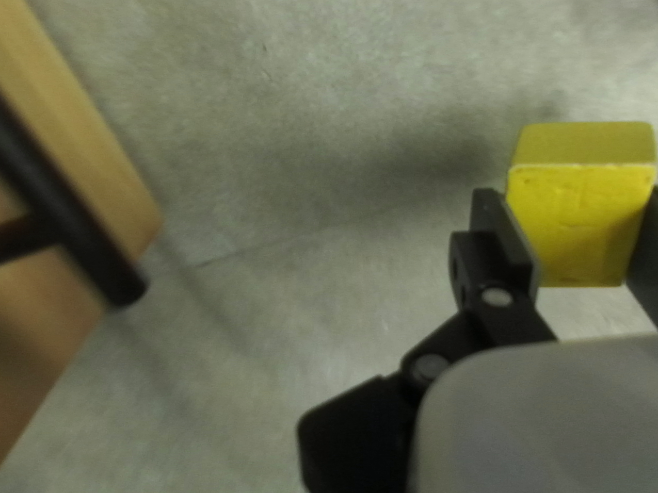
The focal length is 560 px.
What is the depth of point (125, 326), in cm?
25.9
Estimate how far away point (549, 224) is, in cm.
14.6
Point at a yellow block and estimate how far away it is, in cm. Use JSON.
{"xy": [581, 219], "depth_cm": 14.5}
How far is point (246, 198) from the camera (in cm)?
21.5
